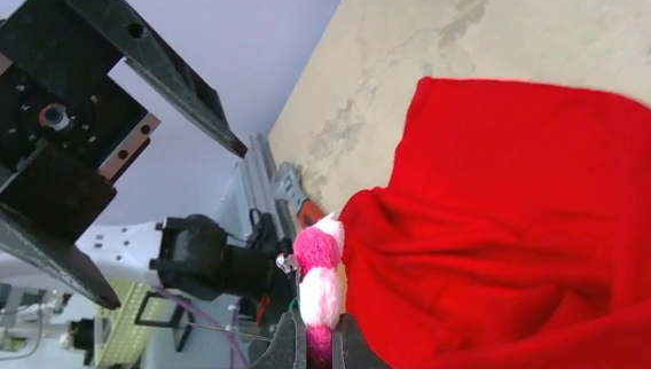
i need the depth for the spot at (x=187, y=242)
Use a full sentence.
From the lens, the spot at (x=187, y=242) is about 57.0 centimeters away.
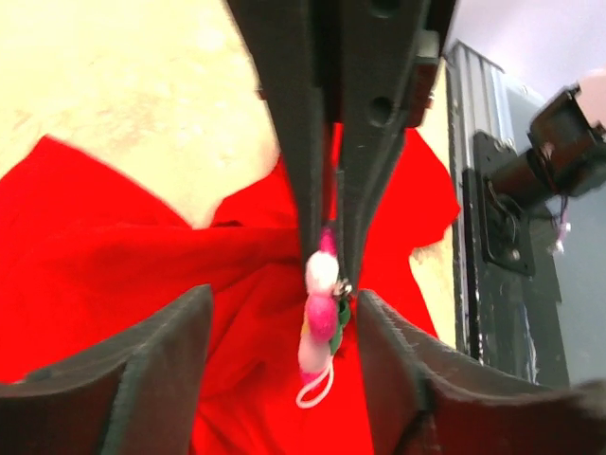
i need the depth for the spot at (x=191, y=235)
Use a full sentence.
From the lens, the spot at (x=191, y=235) is about 27.7 centimeters away.
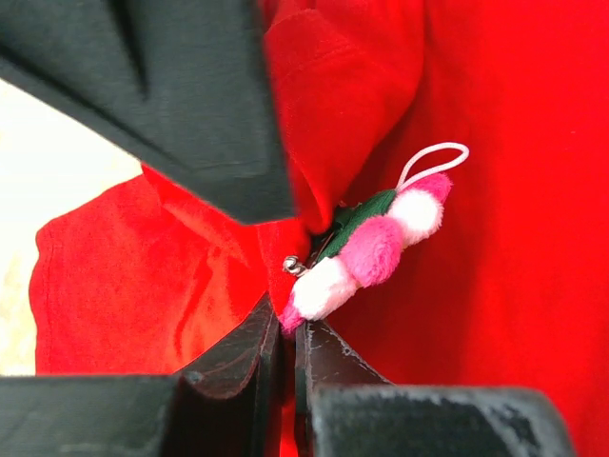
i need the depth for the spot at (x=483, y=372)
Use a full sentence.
From the lens, the spot at (x=483, y=372) is about 14.6 centimeters away.
